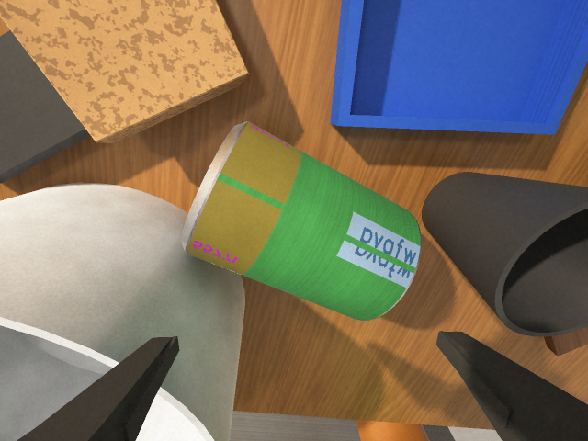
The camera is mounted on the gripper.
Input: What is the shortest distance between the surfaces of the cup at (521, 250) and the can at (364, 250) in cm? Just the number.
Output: 2.3
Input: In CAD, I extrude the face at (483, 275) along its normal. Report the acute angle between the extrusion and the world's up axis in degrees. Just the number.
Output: 82
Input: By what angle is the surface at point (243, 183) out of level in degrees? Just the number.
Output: 30
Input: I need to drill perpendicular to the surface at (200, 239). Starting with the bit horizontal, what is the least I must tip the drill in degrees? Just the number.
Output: 72
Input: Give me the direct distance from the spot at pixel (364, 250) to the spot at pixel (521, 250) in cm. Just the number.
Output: 6.2
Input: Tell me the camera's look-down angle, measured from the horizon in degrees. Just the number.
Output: 65
